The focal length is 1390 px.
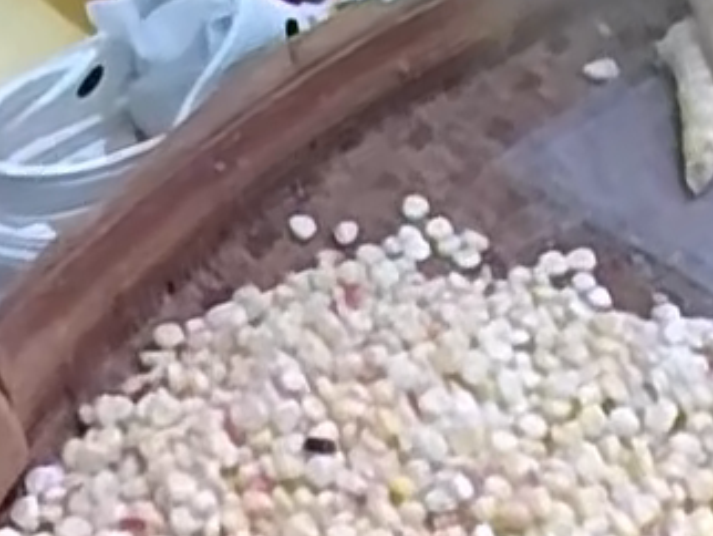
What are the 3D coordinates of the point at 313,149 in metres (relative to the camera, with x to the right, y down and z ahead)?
(-0.017, -0.045, 0.533)

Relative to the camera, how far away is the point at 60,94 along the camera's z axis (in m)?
0.536

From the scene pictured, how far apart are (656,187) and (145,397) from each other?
0.228 metres

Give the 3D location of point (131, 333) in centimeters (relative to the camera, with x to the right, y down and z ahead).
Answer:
(-7.6, 2.2, 46.7)

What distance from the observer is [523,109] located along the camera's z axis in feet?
1.977

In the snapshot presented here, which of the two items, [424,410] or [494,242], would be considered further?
[494,242]

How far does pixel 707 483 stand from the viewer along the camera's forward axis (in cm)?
43.7

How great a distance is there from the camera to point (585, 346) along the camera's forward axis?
47.6cm

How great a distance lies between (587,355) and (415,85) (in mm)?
149

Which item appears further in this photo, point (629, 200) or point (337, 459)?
point (629, 200)

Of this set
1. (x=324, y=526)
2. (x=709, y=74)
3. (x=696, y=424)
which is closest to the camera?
(x=324, y=526)

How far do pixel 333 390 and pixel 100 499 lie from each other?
0.079 meters

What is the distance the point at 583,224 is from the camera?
547 millimetres

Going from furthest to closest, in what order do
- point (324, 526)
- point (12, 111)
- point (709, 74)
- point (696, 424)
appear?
point (709, 74) > point (12, 111) > point (696, 424) > point (324, 526)

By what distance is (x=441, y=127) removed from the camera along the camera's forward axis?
1.904 ft

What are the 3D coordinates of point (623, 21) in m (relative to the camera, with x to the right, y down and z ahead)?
(0.124, -0.115, 0.653)

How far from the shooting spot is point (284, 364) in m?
0.452

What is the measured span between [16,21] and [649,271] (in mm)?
266

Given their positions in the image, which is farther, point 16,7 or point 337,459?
point 16,7

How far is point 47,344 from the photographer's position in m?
0.420

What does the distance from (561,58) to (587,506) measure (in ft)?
0.881

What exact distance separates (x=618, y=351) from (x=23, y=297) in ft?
0.652

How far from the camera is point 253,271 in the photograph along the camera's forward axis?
50.9 centimetres
